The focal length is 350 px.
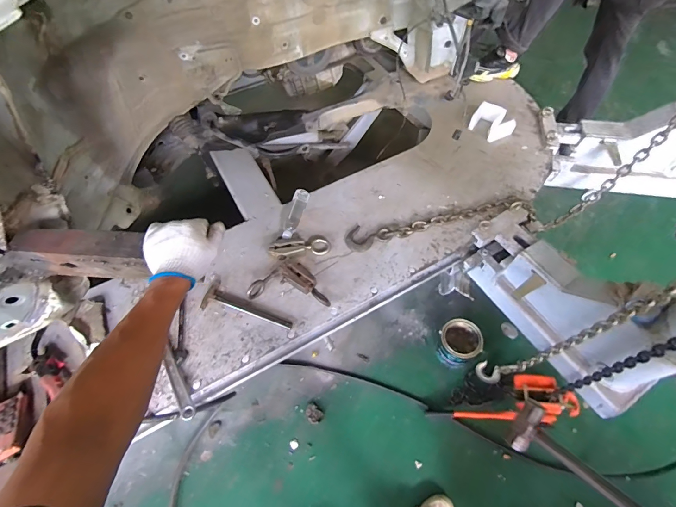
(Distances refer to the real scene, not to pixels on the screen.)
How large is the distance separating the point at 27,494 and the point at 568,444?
170.7cm

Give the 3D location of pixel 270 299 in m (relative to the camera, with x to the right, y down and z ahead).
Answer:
(-0.218, 0.151, 1.122)

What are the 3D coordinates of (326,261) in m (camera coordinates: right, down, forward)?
(-0.039, 0.026, 1.200)

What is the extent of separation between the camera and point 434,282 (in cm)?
174.3

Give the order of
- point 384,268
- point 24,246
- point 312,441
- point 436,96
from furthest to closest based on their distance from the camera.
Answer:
point 312,441 → point 384,268 → point 436,96 → point 24,246

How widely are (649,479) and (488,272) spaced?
2.835ft

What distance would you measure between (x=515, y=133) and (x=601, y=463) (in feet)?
4.445

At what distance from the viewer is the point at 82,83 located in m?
0.687

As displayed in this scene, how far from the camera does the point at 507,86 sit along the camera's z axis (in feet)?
5.558

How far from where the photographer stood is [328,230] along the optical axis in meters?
1.244

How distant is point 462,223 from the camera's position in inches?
49.34

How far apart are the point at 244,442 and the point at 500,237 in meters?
1.292

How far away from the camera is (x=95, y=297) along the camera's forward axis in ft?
3.877

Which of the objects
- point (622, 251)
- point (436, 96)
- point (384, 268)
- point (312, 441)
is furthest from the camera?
point (622, 251)

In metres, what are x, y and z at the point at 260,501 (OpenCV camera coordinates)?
(-0.296, 0.951, 1.329)

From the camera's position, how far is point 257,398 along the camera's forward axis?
1.495 m

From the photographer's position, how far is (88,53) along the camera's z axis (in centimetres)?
65.7

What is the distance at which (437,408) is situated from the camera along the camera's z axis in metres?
1.416

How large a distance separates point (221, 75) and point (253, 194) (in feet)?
2.029

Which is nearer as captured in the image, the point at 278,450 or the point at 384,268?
the point at 384,268

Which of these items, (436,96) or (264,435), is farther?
(264,435)

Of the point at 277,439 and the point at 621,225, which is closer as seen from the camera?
the point at 277,439

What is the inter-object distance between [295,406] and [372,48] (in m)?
1.366
